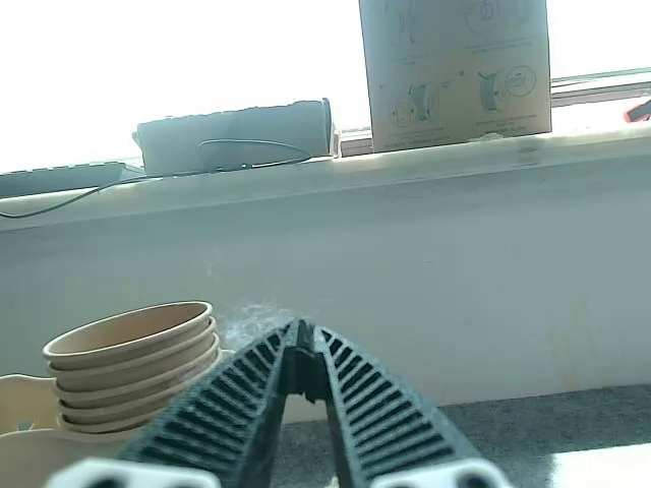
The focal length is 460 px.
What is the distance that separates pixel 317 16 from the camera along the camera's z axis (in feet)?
2.59

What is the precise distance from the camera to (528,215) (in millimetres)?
465

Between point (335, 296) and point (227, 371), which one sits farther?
point (335, 296)

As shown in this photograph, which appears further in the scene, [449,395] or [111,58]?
[111,58]

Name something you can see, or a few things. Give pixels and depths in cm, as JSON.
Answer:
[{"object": "cardboard box", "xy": [453, 66], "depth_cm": 46.8}, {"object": "cups", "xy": [132, 351], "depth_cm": 18.5}]

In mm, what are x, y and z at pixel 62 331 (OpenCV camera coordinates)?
(-292, 93, 490)

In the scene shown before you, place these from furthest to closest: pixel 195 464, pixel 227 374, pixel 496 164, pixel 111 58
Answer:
pixel 111 58
pixel 496 164
pixel 227 374
pixel 195 464

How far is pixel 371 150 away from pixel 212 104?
450 millimetres

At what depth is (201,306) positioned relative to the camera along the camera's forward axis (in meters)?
0.23

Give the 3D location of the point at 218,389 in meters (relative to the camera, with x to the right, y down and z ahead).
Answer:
(-0.026, 0.032, 0.101)

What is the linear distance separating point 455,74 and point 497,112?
58 millimetres

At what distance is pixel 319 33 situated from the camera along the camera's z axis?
31.47 inches

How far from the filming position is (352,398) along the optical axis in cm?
9.9

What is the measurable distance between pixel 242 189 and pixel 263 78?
44.6cm

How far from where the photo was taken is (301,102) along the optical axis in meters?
0.43

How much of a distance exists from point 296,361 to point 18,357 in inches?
20.14

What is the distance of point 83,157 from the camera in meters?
0.85

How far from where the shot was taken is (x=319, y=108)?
431 mm
